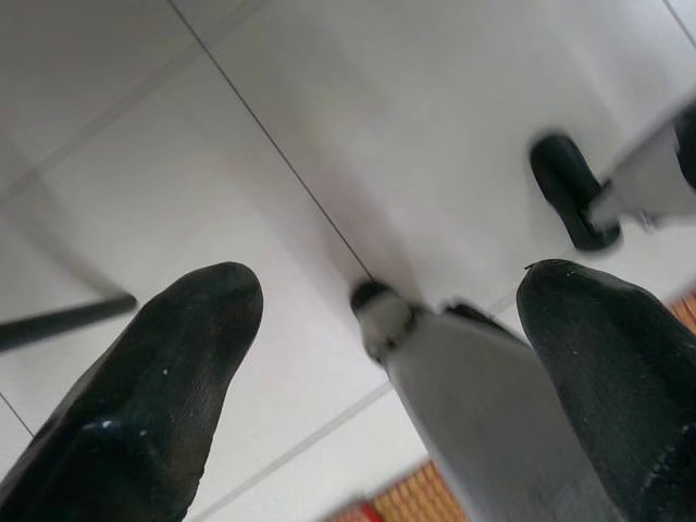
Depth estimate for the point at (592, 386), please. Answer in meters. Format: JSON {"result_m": 0.074}
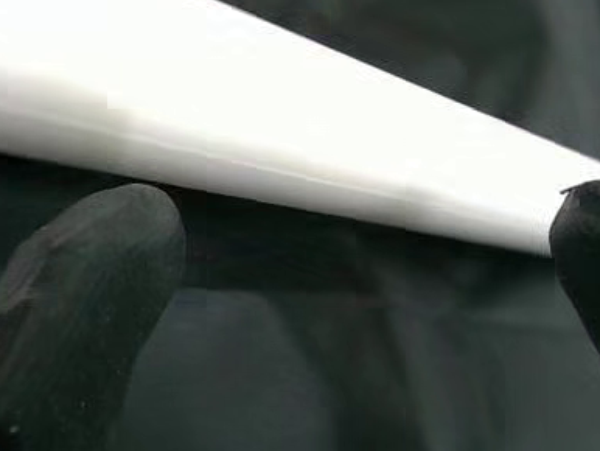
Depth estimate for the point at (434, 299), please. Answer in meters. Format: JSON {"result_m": 0.152}
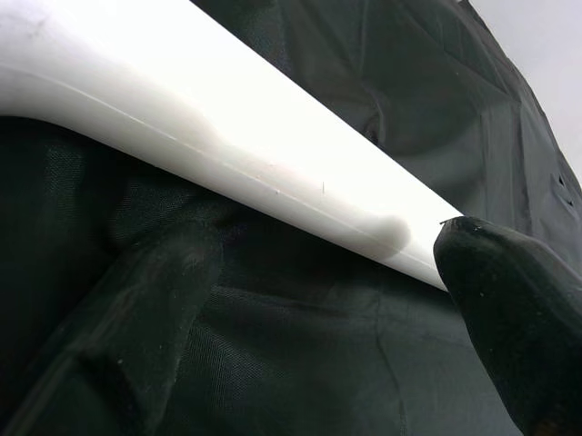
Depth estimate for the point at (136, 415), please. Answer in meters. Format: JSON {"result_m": 0.061}
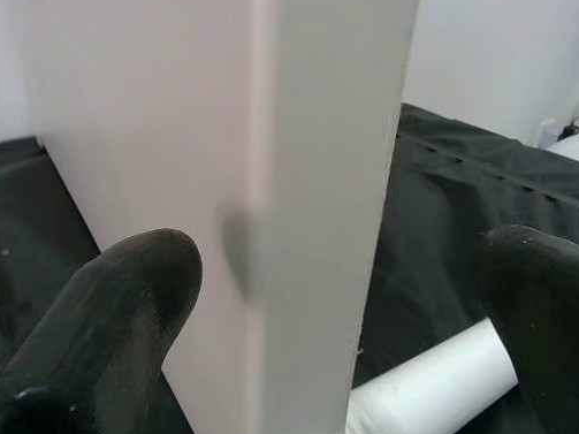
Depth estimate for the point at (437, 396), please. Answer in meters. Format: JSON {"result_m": 0.200}
